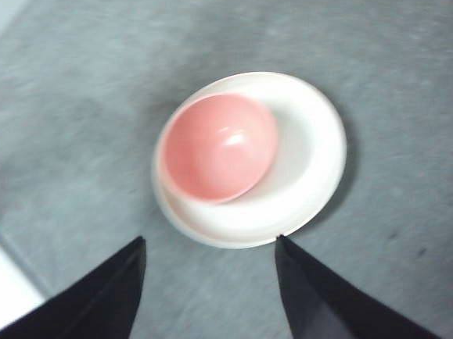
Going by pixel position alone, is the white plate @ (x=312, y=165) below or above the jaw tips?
Above

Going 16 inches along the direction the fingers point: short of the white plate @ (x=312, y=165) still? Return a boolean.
False

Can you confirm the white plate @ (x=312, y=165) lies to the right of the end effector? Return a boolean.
True

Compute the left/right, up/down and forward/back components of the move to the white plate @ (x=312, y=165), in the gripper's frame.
4.0 inches right; 2.2 inches down; 8.7 inches forward

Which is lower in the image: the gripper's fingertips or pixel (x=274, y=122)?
The gripper's fingertips

